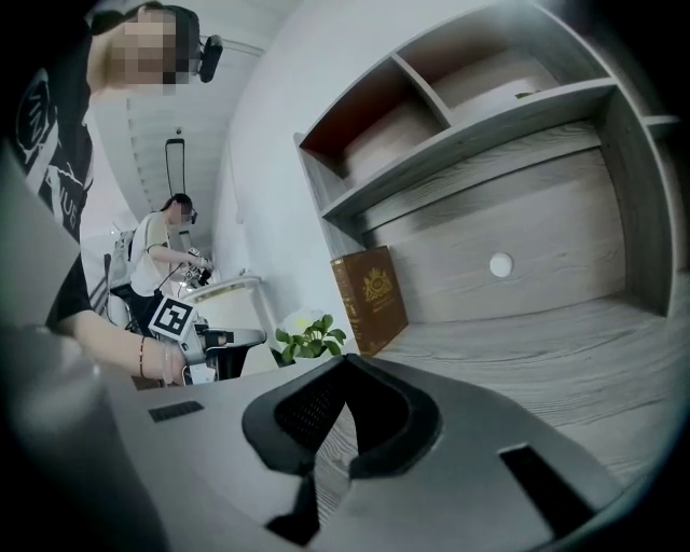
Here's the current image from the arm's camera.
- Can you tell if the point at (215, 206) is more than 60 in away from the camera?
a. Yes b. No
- a.
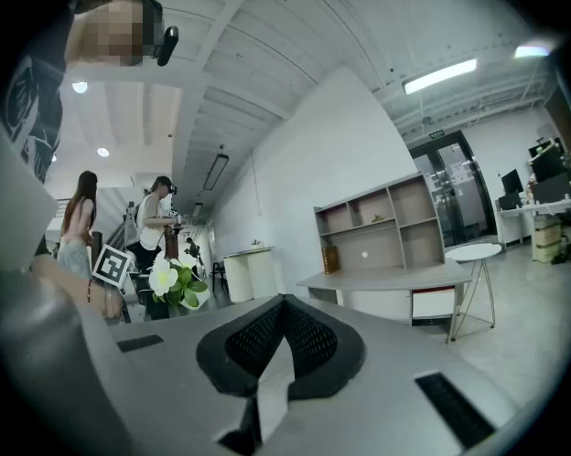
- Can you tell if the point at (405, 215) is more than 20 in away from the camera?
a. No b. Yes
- b.
